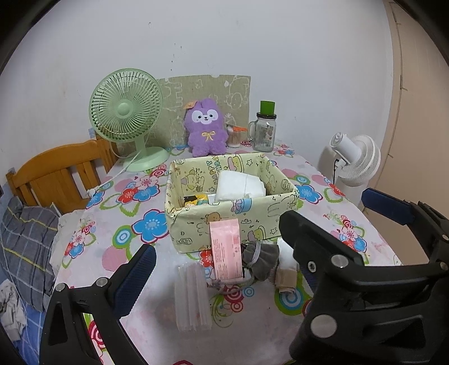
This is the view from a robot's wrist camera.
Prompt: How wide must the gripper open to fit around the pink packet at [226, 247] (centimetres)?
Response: Best guess: 3.9 cm.

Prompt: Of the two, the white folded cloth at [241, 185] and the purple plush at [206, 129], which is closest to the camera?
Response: Closer: the white folded cloth

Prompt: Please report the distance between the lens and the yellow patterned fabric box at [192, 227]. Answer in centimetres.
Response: About 22.6 cm.

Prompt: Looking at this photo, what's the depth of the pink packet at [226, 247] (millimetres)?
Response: The camera is 226 mm from the pink packet at [226, 247].

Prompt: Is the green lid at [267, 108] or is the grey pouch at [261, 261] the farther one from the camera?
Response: The farther one is the green lid.

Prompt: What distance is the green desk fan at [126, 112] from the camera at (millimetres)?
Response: 349 mm.

